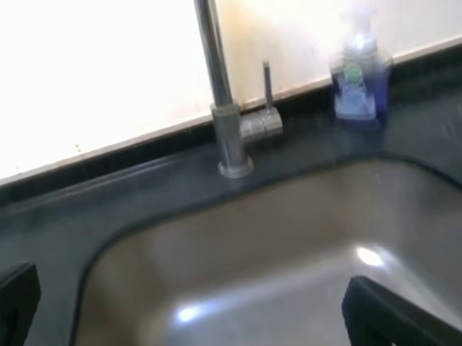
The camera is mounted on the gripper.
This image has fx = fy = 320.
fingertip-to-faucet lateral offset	Right by 6 cm.
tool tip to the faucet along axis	33 cm.
